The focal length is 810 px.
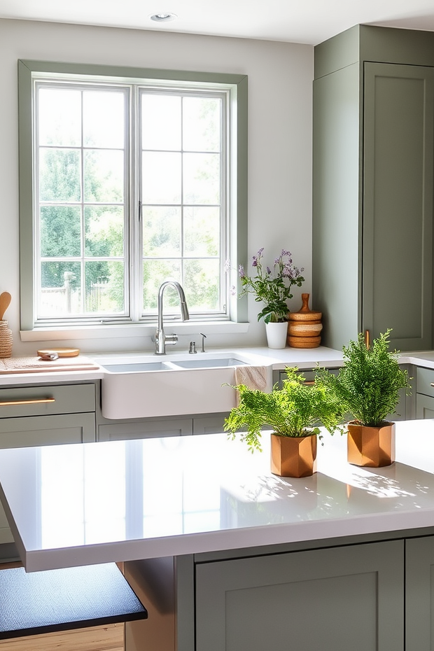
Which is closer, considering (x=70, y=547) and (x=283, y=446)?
(x=70, y=547)

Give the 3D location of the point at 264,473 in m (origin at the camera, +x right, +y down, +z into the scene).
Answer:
(0.11, 0.35, 1.92)

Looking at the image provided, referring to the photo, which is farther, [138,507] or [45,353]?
[45,353]

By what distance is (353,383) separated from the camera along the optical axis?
1.91m

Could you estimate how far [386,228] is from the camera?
4373mm

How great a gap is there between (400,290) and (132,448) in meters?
2.63

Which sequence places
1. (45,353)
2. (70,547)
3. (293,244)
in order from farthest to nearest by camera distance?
1. (293,244)
2. (45,353)
3. (70,547)

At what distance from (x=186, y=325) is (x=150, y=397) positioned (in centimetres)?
84

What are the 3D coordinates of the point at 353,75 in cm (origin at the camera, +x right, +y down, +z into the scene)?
(73, -134, 428)

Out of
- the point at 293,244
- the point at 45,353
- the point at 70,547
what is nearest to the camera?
the point at 70,547

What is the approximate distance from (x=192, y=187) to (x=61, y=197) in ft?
2.49

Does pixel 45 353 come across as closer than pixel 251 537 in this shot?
No

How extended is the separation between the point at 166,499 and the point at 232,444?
55 centimetres

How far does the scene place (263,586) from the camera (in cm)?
162

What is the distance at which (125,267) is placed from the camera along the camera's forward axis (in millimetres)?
4520

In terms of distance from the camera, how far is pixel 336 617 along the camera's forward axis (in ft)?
5.53

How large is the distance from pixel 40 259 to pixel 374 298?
182 cm

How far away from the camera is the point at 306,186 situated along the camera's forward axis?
4.81 meters

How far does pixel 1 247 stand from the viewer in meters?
4.21

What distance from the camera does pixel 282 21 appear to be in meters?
4.18

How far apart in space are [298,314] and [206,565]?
3.17 metres

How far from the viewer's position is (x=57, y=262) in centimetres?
439

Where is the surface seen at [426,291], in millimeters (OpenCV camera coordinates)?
(1163, -190, 4483)
